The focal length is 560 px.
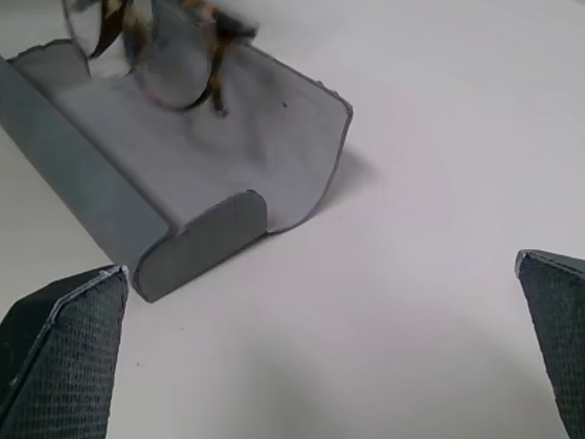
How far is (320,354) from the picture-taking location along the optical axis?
0.618 ft

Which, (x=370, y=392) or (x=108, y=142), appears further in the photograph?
(x=108, y=142)

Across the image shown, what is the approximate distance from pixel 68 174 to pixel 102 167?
0.02 meters

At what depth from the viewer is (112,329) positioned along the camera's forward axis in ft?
0.30

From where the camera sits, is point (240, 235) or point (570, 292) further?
point (240, 235)

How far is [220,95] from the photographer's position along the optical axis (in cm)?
25.1

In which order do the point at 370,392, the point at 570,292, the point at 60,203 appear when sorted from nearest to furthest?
1. the point at 570,292
2. the point at 370,392
3. the point at 60,203

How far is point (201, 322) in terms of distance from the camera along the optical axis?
196mm

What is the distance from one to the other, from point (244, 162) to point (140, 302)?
0.278ft

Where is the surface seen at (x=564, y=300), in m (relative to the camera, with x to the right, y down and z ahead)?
(0.042, 0.013, 0.087)

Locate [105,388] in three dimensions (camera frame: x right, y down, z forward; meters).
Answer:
(-0.030, 0.027, 0.087)

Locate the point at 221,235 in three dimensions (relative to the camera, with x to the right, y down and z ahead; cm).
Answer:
(-2.7, 0.6, 21.2)

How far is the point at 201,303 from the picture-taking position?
0.664ft

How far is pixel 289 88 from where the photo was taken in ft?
0.80

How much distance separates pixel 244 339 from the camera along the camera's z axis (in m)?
0.19

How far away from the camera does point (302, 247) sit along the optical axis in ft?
0.75

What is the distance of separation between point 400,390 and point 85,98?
0.22 metres

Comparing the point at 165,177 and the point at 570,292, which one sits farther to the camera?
the point at 165,177

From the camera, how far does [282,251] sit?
0.23 m

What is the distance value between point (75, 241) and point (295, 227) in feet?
0.29

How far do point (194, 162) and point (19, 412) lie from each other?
21.1 cm

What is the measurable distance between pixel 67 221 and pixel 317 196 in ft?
0.34

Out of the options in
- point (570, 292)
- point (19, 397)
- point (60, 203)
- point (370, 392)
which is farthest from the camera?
point (60, 203)
